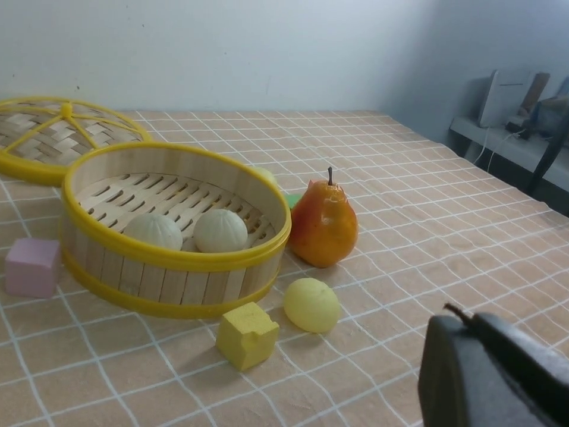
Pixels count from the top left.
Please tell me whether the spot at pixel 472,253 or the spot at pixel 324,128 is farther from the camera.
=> spot at pixel 324,128
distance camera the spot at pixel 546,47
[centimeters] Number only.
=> 159.1
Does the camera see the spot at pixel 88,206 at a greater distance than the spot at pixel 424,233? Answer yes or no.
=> No
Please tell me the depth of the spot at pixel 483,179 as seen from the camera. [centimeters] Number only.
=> 102.5
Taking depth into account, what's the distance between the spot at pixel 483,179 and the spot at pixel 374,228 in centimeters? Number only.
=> 41.2
